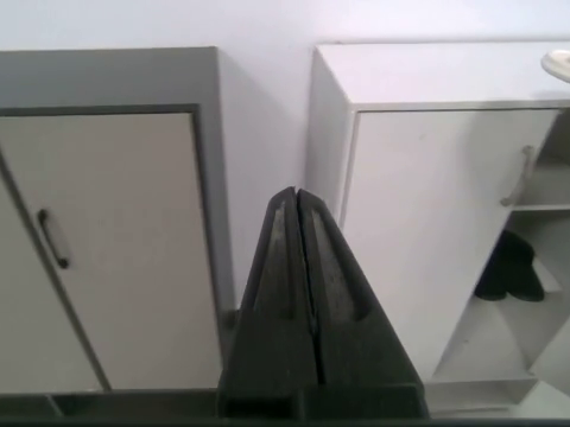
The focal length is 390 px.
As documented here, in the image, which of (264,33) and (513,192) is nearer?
(513,192)

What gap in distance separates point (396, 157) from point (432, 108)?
0.071 m

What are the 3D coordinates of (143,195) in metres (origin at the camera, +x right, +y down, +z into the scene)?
(-0.190, -0.025, 0.515)

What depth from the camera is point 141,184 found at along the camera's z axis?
1.655 ft

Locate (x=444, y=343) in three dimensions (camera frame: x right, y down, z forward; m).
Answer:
(0.307, 0.250, 0.759)

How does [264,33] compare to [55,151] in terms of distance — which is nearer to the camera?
[55,151]

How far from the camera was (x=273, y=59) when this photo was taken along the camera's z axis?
69.8 cm

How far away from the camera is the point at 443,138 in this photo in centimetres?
49.5

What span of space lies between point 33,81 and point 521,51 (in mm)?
749

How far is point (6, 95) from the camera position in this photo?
466 millimetres

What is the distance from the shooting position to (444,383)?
0.933 metres

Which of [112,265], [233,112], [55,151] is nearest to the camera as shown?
[55,151]

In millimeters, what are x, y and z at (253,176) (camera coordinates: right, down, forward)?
(-67, -80, 831)

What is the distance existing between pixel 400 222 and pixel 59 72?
0.535 m

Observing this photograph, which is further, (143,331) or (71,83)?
(143,331)

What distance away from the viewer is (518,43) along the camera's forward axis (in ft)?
2.302

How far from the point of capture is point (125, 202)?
51.9 cm

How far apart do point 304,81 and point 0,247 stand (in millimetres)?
568

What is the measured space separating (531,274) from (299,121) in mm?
551

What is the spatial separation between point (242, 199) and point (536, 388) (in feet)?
2.536

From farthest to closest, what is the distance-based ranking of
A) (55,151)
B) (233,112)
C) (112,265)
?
(233,112) > (112,265) > (55,151)

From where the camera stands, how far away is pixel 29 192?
1.634ft

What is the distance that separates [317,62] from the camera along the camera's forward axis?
66.0cm
